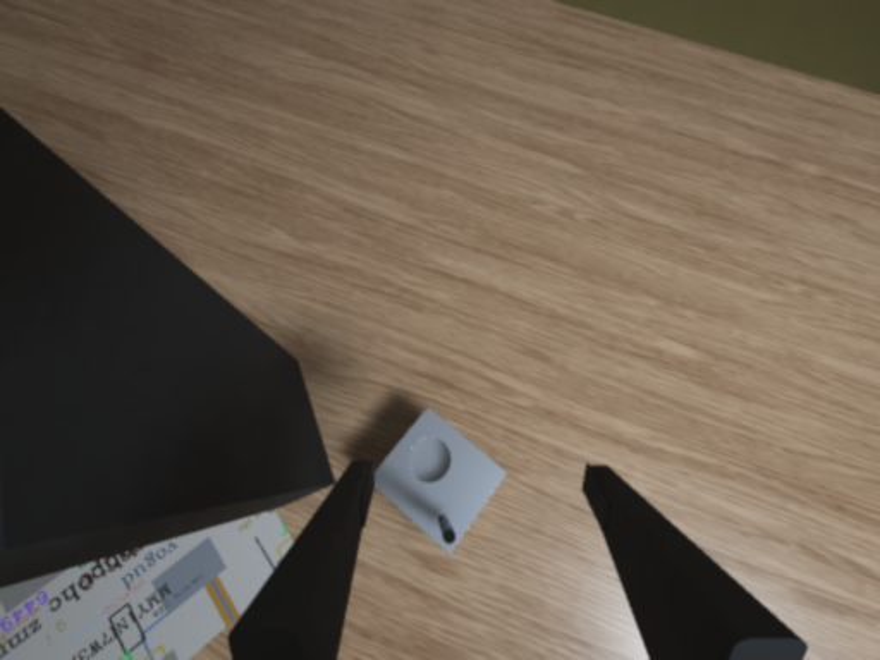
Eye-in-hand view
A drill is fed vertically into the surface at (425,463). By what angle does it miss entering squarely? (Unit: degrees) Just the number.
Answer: 0
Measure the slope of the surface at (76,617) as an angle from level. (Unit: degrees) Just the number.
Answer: 0
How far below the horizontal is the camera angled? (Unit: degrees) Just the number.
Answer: 70
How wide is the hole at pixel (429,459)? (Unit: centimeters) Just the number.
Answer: 2.6
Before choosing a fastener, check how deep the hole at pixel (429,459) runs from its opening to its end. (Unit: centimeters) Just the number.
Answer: 0.6
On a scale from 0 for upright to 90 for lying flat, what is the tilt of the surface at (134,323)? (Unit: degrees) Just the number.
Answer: 0
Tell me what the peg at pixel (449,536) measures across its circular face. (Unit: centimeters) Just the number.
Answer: 0.6
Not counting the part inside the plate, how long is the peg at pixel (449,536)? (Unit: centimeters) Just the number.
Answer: 5.3
